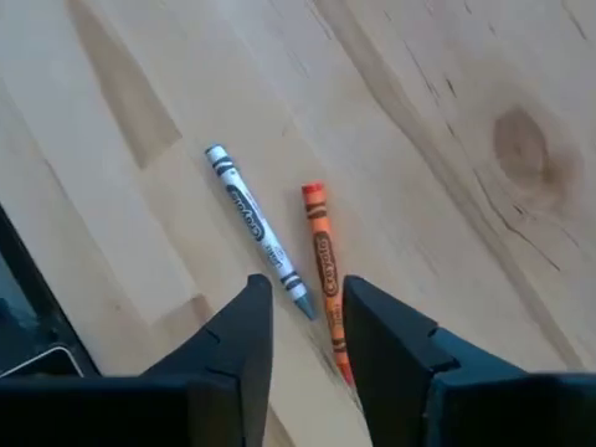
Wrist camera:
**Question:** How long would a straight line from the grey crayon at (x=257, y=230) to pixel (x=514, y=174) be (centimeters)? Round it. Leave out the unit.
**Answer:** 11

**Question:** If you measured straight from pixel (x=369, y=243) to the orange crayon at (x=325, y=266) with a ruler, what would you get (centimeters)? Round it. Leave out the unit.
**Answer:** 2

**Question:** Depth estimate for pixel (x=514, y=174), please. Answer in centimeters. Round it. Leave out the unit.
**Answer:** 15

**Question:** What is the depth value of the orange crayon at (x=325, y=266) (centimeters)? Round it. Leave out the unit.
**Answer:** 18

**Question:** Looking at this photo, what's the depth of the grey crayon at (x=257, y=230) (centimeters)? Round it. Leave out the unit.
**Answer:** 19

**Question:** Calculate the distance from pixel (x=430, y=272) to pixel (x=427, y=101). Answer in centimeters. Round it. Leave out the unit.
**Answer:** 7

